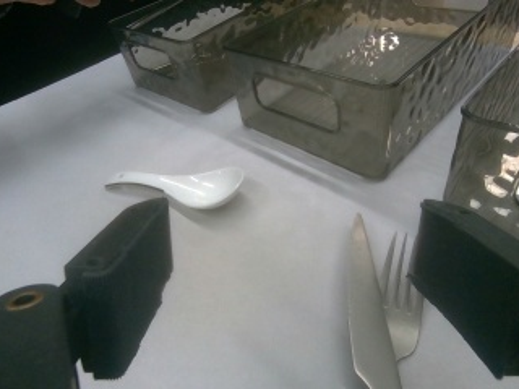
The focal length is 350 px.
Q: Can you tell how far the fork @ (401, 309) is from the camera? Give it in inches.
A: 7.3 inches
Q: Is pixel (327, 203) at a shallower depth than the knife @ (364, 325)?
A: no
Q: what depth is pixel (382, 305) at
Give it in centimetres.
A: 18.4 centimetres
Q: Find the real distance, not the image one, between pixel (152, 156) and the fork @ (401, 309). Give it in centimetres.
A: 24.5 centimetres
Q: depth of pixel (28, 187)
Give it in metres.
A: 0.323 metres
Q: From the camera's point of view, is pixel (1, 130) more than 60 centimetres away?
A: no
